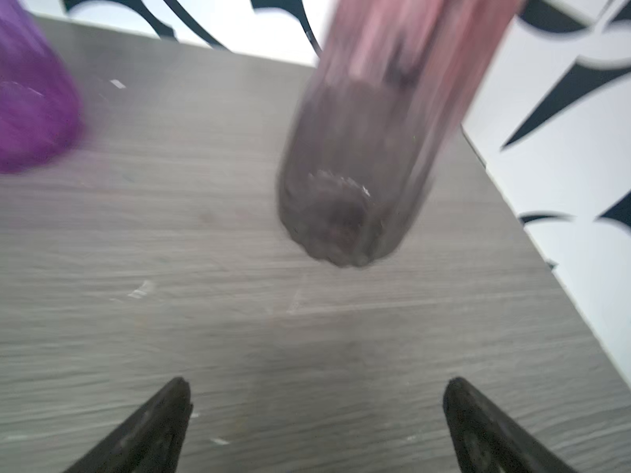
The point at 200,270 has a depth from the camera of 17.4 centimetres.
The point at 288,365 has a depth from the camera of 15.2 centimetres.
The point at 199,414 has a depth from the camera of 13.2 centimetres.
